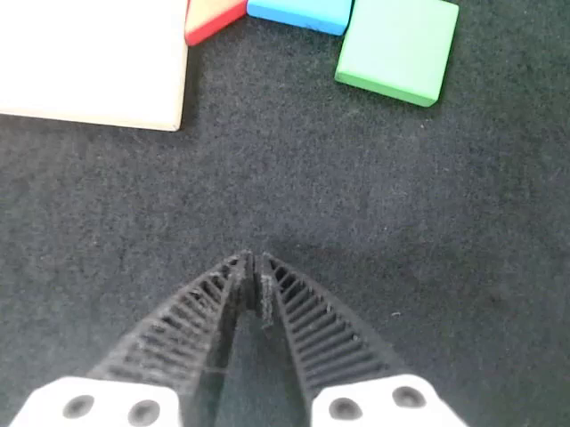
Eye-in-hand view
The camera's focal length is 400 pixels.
**Between pixel <468, 126> and pixel <68, 293>, what's closest to the camera?**
pixel <68, 293>

**What is the direct line distance between pixel <68, 293> and pixel <77, 321>, in centimetres? A rough figure will do. Number only.**
1

**What's the z-distance of pixel <36, 64> from the camera, in centimetres? A rough figure will do. Number only.**
13

